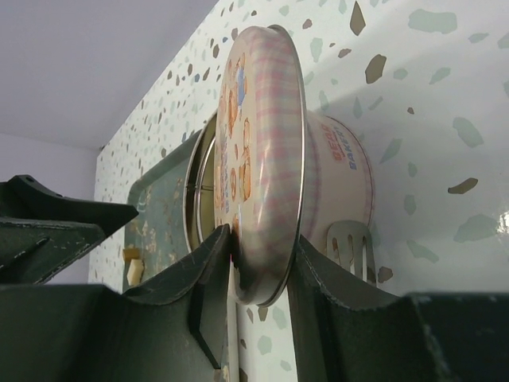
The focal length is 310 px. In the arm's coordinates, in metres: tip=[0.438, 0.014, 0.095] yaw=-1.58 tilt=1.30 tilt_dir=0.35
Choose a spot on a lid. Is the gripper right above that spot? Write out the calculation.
Lid: pixel (258, 159)
Going straight down, the gripper lands at: (360, 243)
Error right in the image ≈ 0.041 m (as if seen from straight overhead; perspective puts the point's pixel left of the landing spot)
Error up in the image ≈ 0.017 m
Image right, in the arm's axes = (cos(yaw), sin(yaw)) = (cos(-1.58), sin(-1.58)) = (-0.009, -1.000)
Image up, in the arm's axes = (-sin(yaw), cos(yaw)) = (1.000, -0.009)
Move = error right * image right + error up * image up = 0.041 * (-0.009, -1.000) + 0.017 * (1.000, -0.009) = (0.017, -0.041) m
New position = tip + move = (0.438, 0.014) + (0.017, -0.041) = (0.455, -0.027) m
Length of the move = sqrt(0.017^2 + (-0.041)^2) = 0.044 m
Lined up (within 0.02 m)? 0.044 >= 0.02, so no
